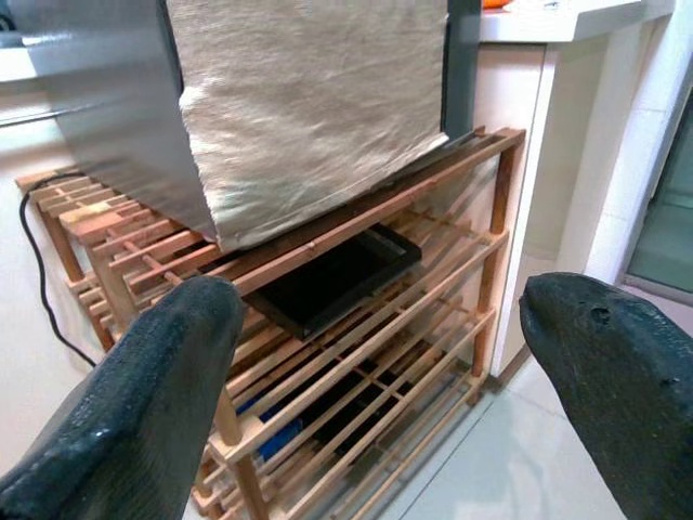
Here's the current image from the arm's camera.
**Question:** Distance of the spot at pixel (203, 20) from the lens? Use a full sentence.
**Answer:** The spot at pixel (203, 20) lies at roughly 296 mm from the camera.

**Question:** Pick the nearer of the spot at pixel (587, 385) and the spot at pixel (636, 26). Use a full sentence.
**Answer:** From the camera's viewpoint, the closer of the spot at pixel (587, 385) and the spot at pixel (636, 26) is the spot at pixel (587, 385).

**Question:** Distance of the spot at pixel (636, 26) relative to the spot at pixel (587, 385)? Use a full sentence.
**Answer:** The estimated distance from the spot at pixel (636, 26) to the spot at pixel (587, 385) is 1012 mm.

**Question:** Could you check which is nearer to the camera, the spot at pixel (567, 410) or the spot at pixel (83, 298)? Use a full sentence.
**Answer:** Weighing the spot at pixel (567, 410) against the spot at pixel (83, 298) for camera distance, the nearer is the spot at pixel (567, 410).

**Question:** Tell me which of the spot at pixel (418, 491) and the spot at pixel (570, 384) sits nearer to the lens. Use a full sentence.
**Answer:** Depth-wise, of the spot at pixel (418, 491) and the spot at pixel (570, 384), the nearer is the spot at pixel (570, 384).

**Question:** The spot at pixel (567, 410) to the spot at pixel (418, 491), how far? Use a full sentence.
**Answer:** The Euclidean distance from the spot at pixel (567, 410) to the spot at pixel (418, 491) measures 866 mm.

